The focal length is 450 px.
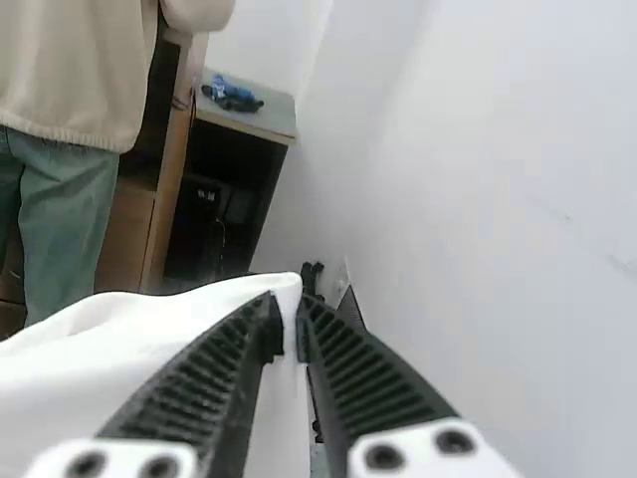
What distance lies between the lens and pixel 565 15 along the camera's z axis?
57.7 cm

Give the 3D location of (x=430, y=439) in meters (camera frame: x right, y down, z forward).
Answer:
(0.017, 0.034, 0.076)

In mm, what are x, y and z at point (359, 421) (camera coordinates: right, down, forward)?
(6, 34, 85)

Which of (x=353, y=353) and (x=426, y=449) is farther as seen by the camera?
(x=353, y=353)

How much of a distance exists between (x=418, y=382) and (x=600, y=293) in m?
0.49

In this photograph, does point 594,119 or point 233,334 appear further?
point 594,119

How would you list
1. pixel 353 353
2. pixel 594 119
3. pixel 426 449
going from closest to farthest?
pixel 426 449
pixel 353 353
pixel 594 119

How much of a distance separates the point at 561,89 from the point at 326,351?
59.6 cm

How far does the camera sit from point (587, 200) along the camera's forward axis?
52.3cm

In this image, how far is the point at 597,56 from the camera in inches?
20.72

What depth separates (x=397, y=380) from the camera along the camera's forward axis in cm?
9.4

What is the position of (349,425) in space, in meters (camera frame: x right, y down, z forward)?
(0.004, 0.035, 0.084)

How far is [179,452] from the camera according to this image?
73 millimetres

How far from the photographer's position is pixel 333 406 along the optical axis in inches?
3.50

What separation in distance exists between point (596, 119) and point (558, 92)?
7.7 centimetres

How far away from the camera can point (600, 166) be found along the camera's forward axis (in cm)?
51.0

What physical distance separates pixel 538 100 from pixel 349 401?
2.074 ft

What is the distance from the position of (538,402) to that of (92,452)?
0.61 metres

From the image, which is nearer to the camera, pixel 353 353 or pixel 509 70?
pixel 353 353

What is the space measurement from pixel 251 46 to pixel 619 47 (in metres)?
0.96

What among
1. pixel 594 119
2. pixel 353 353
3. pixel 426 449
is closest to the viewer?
pixel 426 449

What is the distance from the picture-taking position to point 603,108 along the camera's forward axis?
513mm

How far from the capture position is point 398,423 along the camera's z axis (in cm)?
8.3
